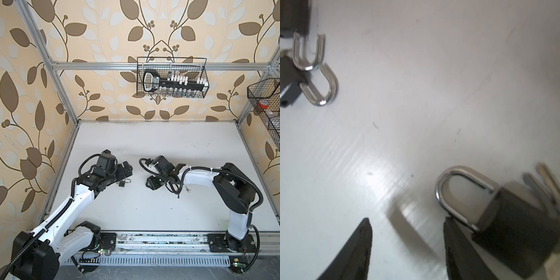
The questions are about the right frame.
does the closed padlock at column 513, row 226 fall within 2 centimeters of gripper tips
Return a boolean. False
